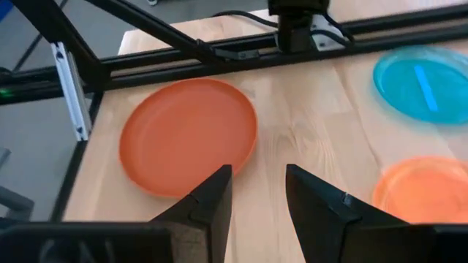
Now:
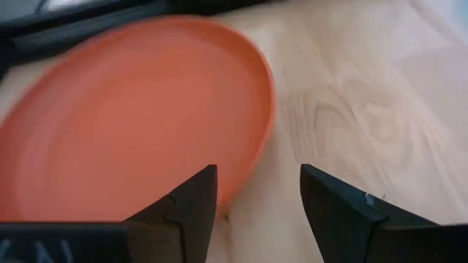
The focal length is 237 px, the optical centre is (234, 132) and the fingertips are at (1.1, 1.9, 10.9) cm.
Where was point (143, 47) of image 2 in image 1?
[192, 92]
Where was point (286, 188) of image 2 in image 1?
[262, 185]
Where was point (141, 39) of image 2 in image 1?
[191, 87]
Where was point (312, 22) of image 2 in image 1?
[284, 83]
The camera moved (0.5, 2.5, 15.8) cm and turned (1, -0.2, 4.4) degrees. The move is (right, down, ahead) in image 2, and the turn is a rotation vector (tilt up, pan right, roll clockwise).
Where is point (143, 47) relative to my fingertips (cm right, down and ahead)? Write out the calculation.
In image 1: (192, 92)
Lens distortion: small
With the camera's turn undone = (192, 92) rotated by (-1, 0.2, -4.4) degrees = (190, 100)
Parallax in y = 100 - 47 = 53 px
Pixels from centre = 100 - 132 = -32 px
Depth = (focal length × move down - pixels from centre × move ahead) / parallax = (237 × 2.5 - (-32) × 15.8) / 53 = (592.5 - (-505.6)) / 53 = 1098.1 / 53 = 20.7 cm
Right of the camera = (x - centre x) × depth / focal length = (143 - 234) × 20.7 / 237 = -7.9 cm
Down from the camera = (y - centre y) × depth / focal length = (47 - 132) × 20.7 / 237 = -7.4 cm
From the fingertips = (right, down, depth) - fingertips = (-7.9, -7.4, 20.7) - (1.1, 1.9, 10.9) = (-9.0, -9.3, 9.8) cm
Between the fingers? no
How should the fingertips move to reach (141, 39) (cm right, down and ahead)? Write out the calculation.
In image 1: (191, 87)
Lens distortion: small
With the camera's turn undone = (191, 87) rotated by (-1, 0.2, -4.4) degrees = (189, 95)
Parallax in y = 95 - 39 = 56 px
Pixels from centre = 95 - 132 = -37 px
Depth = (focal length × move down - pixels from centre × move ahead) / parallax = (237 × 2.5 - (-37) × 15.8) / 56 = (592.5 - (-584.6)) / 56 = 1177.1 / 56 = 21.0 cm
Right of the camera ≈ -8.4 cm
Down from the camera ≈ -8.4 cm
From the fingertips = (right, down, depth) - fingertips = (-8.4, -8.4, 21.0) - (1.1, 1.9, 10.9) = (-9.5, -10.3, 10.1) cm
Between the fingers? no
